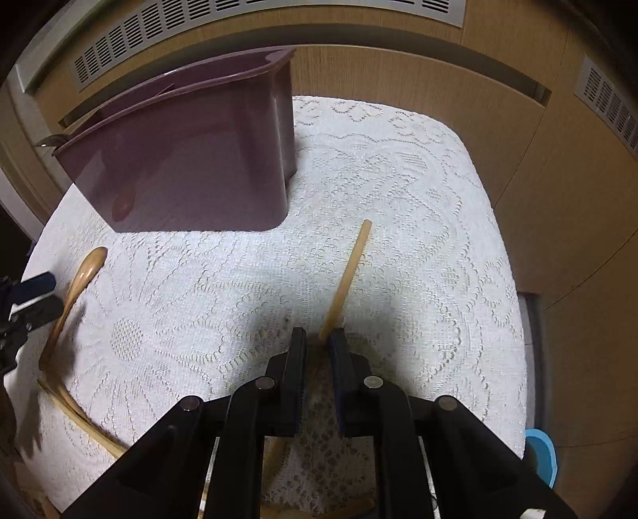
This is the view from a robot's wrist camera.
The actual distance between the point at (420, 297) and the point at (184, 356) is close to 5.7 inches.
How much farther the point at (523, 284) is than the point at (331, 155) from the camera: 12.6 inches.
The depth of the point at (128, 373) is 4.6 inches.
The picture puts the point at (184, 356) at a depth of 4.9 inches.
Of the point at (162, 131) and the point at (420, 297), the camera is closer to the point at (162, 131).
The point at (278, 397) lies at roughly 2.8 inches from the camera.
